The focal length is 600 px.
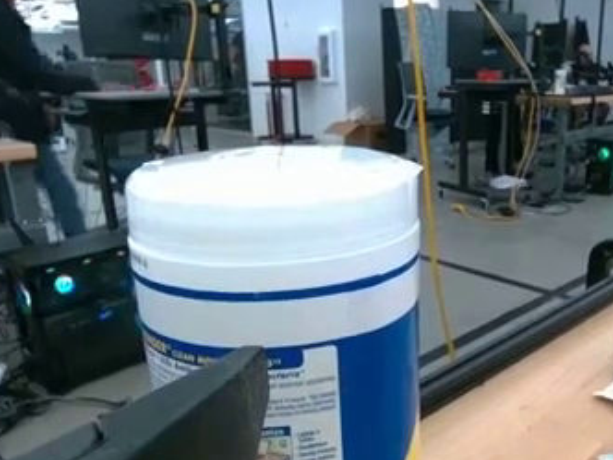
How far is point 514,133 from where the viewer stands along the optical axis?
180.25 inches

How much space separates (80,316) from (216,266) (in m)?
2.15

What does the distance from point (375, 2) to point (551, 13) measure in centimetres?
174.9

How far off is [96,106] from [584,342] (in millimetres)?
2226

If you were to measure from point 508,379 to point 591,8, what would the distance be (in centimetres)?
588.0

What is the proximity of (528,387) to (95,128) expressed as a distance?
7.377ft

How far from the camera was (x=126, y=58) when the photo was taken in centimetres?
242.7

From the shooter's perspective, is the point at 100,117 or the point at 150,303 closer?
the point at 150,303

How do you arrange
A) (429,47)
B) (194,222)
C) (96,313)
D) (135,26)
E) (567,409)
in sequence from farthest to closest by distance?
(429,47), (135,26), (96,313), (567,409), (194,222)

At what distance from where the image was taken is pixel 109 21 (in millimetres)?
2316

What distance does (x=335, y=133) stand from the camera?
6.15 m

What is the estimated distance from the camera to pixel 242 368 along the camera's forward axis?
98mm

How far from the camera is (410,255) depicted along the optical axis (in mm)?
205

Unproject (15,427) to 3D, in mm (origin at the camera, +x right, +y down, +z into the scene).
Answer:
(-846, 590, 1925)

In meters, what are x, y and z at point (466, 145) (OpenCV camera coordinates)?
(1.263, -0.673, 4.620)

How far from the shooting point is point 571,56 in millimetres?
4989

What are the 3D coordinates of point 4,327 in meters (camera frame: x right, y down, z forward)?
(-1.052, 0.354, 2.337)

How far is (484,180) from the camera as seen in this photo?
15.365 feet

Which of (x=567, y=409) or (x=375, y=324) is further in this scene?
(x=567, y=409)

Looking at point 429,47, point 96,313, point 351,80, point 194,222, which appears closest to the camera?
point 194,222

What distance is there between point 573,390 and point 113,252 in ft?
6.65

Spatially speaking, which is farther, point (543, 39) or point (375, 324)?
point (543, 39)

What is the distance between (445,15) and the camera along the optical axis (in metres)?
4.16
